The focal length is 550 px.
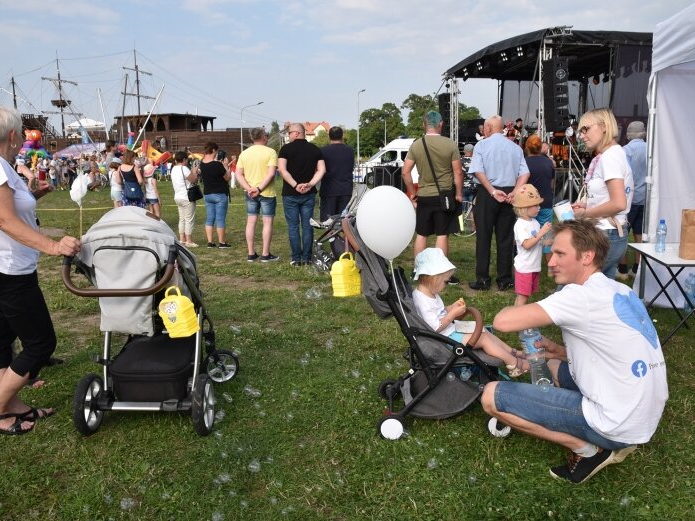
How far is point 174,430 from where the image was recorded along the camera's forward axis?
3103 millimetres

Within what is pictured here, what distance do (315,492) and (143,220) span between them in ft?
5.45

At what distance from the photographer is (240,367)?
400cm

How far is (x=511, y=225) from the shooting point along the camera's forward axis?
6.03m

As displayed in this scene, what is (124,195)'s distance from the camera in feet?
30.5

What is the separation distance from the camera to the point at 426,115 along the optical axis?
19.3ft

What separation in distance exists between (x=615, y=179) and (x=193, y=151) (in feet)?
156

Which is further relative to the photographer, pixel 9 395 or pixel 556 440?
pixel 9 395

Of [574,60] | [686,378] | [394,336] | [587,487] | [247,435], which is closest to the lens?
[587,487]

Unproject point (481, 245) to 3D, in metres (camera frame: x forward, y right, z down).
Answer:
(6.09, 1.48, -0.17)

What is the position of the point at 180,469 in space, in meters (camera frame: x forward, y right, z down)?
(2.76, -0.84, 1.05)

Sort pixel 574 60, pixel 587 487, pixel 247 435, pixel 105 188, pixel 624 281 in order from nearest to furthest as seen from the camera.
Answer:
pixel 587 487, pixel 247 435, pixel 624 281, pixel 574 60, pixel 105 188

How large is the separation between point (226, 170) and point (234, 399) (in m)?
5.41

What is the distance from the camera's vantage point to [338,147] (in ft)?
23.5

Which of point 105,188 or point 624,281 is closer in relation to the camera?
point 624,281

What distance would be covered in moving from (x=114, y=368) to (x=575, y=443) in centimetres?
241

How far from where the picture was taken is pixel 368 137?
191 feet

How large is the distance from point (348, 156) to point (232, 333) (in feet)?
10.9

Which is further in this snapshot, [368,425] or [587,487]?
[368,425]

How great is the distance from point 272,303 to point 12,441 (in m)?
2.88

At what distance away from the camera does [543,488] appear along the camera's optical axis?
252 cm

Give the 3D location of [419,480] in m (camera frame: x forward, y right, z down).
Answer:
(2.63, 0.34, 1.05)

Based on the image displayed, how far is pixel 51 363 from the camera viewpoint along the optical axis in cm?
411
